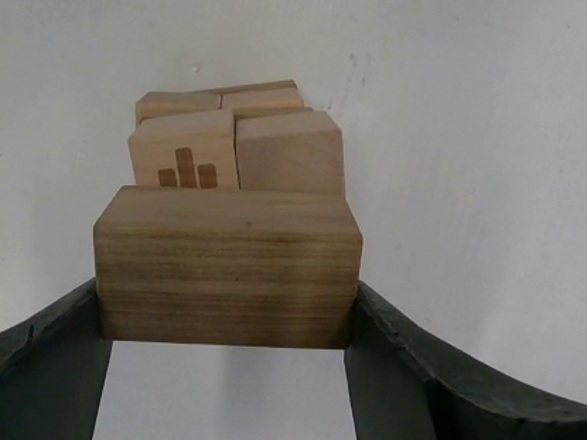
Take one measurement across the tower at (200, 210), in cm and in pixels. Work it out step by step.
Actual span ~ 6.0 cm
Edge pixels: (109, 207), (352, 216)
Apparent span = sqrt((352 - 109)**2 + (216 - 207)**2) = 243 px
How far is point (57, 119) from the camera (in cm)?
24.2
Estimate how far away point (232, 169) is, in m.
0.159
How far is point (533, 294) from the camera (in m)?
0.276
